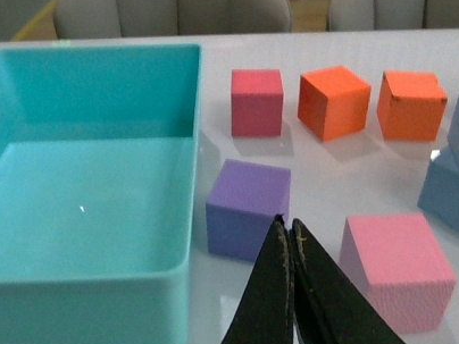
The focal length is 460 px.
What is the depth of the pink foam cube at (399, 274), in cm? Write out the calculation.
True size: about 9.0 cm
Endpoints: (367, 214), (429, 329)
Apparent size = sqrt((429 - 367)^2 + (329 - 214)^2) = 131 px
Depth = focal length * true size / apparent size = 460 * 9.0 / 131 = 31.6 cm
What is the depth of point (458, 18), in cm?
97.6
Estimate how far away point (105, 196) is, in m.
0.455
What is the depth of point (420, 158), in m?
0.502
